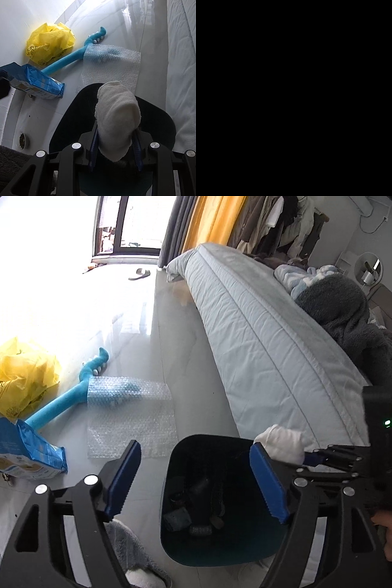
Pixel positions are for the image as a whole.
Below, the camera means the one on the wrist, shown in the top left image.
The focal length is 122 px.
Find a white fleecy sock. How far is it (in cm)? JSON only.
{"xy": [117, 113], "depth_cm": 8.6}
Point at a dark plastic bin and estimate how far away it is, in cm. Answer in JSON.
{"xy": [163, 121], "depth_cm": 20.1}
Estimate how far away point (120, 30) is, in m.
0.699
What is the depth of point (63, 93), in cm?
60.8
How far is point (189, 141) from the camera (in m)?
0.112
